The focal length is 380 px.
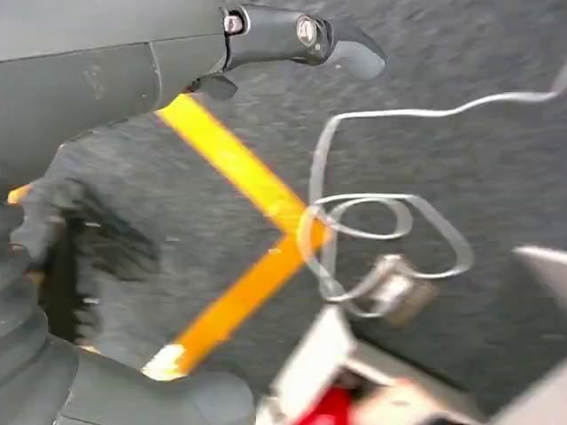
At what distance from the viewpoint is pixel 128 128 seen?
0.536 metres

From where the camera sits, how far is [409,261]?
55.2 cm

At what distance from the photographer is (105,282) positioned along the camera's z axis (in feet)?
1.907

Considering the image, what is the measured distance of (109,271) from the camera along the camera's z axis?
57.7 centimetres

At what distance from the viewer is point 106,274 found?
0.578m
